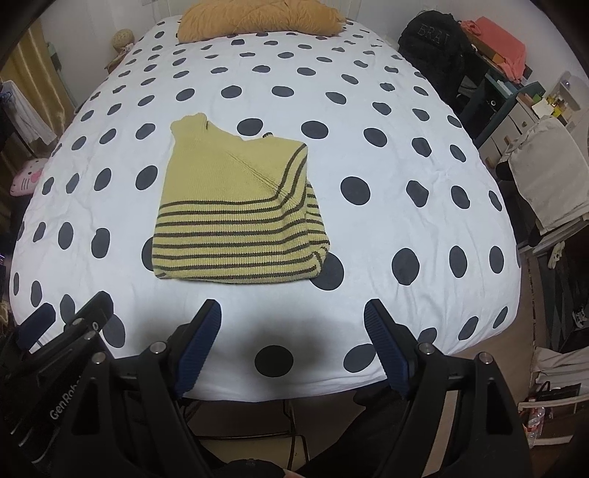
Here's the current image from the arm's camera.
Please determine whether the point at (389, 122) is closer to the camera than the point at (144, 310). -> no
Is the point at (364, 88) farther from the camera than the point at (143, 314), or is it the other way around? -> the point at (364, 88)
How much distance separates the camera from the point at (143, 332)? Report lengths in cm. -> 28.5 centimeters
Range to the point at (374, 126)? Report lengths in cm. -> 47.5 centimeters
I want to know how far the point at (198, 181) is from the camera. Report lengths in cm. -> 31.9 centimeters
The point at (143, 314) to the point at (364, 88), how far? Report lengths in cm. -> 79.7 centimeters
